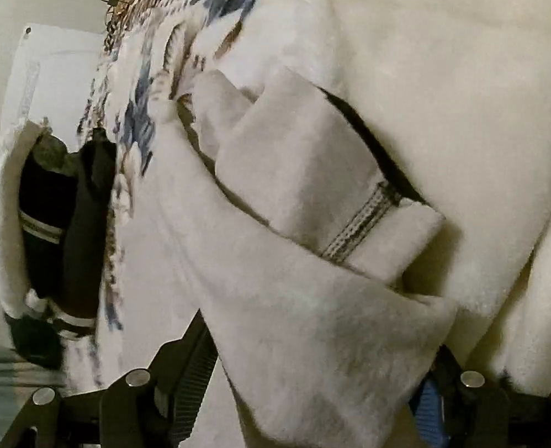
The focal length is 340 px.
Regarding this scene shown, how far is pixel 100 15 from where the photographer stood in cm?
152.7

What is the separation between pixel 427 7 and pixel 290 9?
3.22 inches

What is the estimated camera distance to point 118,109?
0.474 metres

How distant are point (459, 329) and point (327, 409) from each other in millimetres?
47

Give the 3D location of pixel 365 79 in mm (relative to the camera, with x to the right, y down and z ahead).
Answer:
(33, -54, 115)

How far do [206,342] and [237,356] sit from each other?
0.012 meters

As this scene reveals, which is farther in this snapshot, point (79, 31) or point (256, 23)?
point (79, 31)

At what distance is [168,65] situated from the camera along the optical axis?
284mm

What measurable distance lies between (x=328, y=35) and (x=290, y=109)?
50 millimetres

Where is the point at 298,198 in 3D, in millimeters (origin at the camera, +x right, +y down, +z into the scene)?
(7, -7, 97)

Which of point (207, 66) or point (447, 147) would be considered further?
point (207, 66)

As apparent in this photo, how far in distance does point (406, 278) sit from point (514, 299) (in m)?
0.037

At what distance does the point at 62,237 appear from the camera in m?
0.440

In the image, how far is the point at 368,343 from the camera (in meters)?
0.080

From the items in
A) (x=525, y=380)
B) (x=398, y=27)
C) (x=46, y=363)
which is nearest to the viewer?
(x=525, y=380)

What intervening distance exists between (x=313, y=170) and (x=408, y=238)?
0.033 metres

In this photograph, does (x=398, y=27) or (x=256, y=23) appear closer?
(x=398, y=27)

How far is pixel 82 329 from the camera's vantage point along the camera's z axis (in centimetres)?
49.9

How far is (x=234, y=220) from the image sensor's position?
0.104m

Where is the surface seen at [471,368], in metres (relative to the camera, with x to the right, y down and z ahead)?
(0.062, 0.047, 0.088)

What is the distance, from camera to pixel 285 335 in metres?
0.085

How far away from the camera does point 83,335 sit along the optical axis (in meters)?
0.508

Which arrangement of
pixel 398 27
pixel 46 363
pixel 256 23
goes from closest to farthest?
pixel 398 27, pixel 256 23, pixel 46 363
